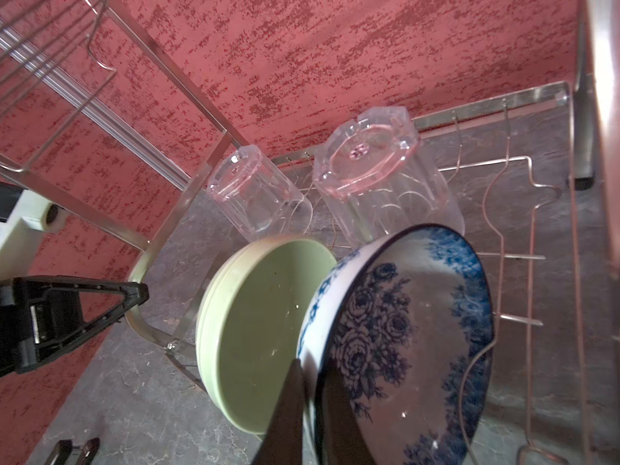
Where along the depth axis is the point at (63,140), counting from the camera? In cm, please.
57.3
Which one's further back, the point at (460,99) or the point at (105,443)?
point at (105,443)
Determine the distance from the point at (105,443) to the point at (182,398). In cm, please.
16.4
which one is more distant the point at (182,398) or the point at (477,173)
point at (182,398)
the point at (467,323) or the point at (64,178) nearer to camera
point at (467,323)
